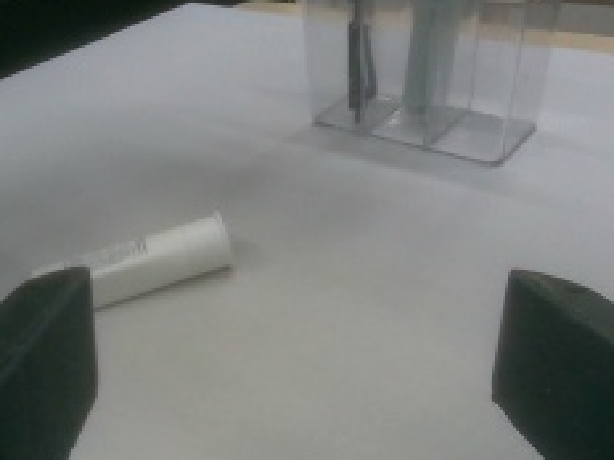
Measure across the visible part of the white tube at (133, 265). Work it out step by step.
Physical size ≈ 2.5 cm
Edge pixels: (126, 242), (144, 295)
Apparent size = √((144 - 126)² + (295 - 242)²) = 56 px
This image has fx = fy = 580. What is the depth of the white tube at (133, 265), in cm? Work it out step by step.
Distance from the camera = focal length · physical size / apparent size = 580 · 2.5 / 56 = 25.9 cm
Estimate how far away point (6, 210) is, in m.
0.345
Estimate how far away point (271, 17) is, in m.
0.577
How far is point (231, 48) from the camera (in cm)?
51.8
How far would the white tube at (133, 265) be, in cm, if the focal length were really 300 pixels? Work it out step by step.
Distance from the camera = focal length · physical size / apparent size = 300 · 2.5 / 56 = 13.4 cm
